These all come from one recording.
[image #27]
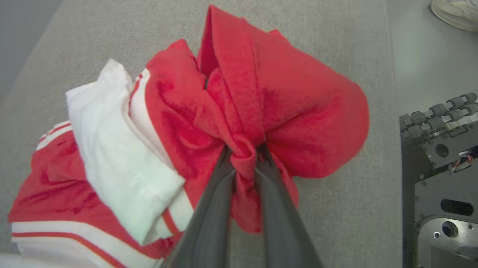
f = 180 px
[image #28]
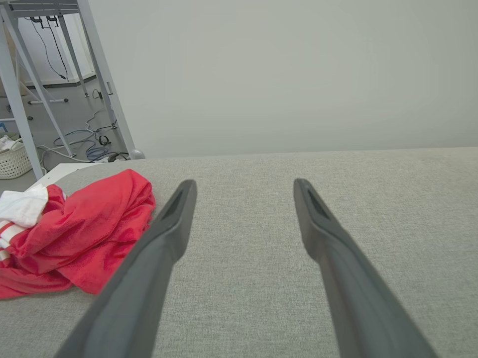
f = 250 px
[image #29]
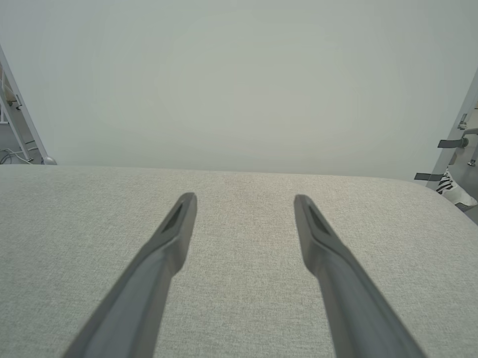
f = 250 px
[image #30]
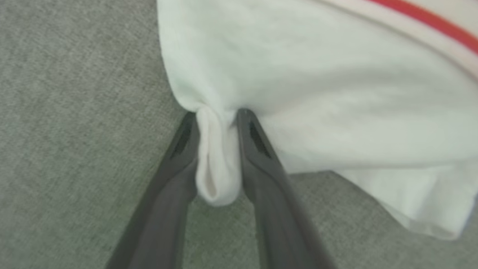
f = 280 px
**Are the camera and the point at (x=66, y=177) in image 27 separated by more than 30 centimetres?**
nope

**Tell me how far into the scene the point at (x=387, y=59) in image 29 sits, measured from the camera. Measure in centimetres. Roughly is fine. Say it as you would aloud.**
fifty centimetres

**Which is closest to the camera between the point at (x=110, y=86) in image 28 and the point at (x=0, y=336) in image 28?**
the point at (x=0, y=336) in image 28

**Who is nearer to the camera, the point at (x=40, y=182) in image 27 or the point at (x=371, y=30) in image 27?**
the point at (x=40, y=182) in image 27

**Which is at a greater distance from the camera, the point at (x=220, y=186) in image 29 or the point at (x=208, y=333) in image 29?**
the point at (x=220, y=186) in image 29

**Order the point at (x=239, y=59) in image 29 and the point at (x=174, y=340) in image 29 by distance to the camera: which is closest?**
the point at (x=174, y=340) in image 29

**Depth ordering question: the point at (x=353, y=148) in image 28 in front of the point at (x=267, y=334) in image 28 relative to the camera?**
nope

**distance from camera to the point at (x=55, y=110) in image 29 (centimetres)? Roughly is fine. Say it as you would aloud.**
seventy-one centimetres

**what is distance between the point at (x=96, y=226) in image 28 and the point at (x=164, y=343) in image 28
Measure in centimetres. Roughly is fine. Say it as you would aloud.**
twelve centimetres

